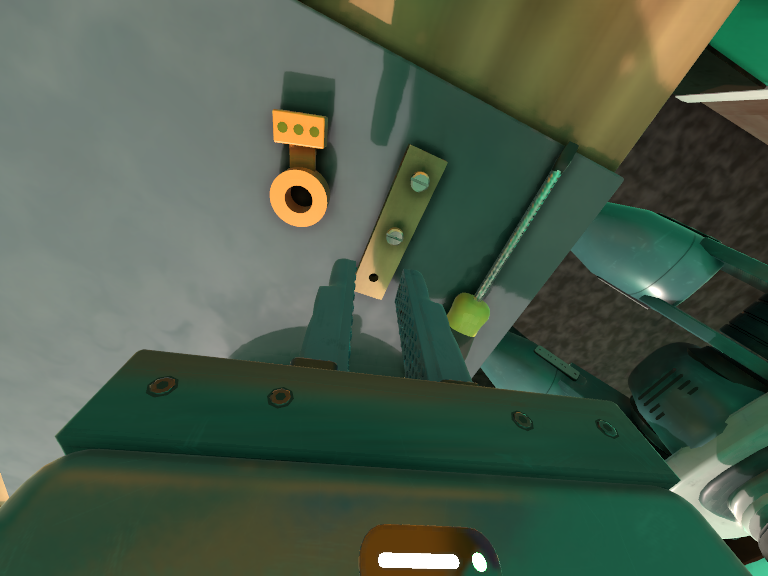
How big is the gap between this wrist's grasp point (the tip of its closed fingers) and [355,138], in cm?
8.4

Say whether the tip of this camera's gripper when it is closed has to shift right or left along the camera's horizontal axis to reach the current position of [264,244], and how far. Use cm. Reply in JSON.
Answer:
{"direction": "left", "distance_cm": 7.6}

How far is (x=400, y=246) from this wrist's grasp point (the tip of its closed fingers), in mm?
50

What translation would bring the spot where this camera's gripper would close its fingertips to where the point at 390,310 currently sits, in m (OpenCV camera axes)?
(0.009, 0.021, 0.076)

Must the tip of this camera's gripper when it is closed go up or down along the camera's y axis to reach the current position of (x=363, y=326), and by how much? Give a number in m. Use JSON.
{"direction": "down", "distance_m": 0.034}

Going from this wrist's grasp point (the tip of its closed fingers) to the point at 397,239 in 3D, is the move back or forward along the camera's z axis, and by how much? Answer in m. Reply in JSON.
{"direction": "forward", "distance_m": 0.030}

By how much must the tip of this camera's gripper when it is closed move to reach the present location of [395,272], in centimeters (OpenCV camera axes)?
(1.2, -0.8, 6.0)

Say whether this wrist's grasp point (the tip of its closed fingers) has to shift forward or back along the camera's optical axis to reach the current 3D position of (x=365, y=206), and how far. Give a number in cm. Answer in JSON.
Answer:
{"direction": "forward", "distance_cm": 3.5}

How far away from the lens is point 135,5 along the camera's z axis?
137 millimetres

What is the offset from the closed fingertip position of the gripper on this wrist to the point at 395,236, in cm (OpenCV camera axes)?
(1.1, -2.8, 2.7)

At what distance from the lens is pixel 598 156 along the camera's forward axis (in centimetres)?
18.9

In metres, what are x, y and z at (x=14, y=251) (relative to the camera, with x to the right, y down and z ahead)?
(-0.239, -0.024, 0.191)

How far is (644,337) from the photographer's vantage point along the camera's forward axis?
4.302ft

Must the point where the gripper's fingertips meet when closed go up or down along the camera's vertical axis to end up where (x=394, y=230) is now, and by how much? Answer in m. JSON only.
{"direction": "up", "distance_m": 0.031}

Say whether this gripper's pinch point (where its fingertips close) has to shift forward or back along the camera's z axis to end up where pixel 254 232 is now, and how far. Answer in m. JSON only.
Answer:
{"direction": "forward", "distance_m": 0.040}

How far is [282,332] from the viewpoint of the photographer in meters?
0.234

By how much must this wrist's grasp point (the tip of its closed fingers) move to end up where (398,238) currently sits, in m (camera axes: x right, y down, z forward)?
(0.013, -0.027, 0.030)
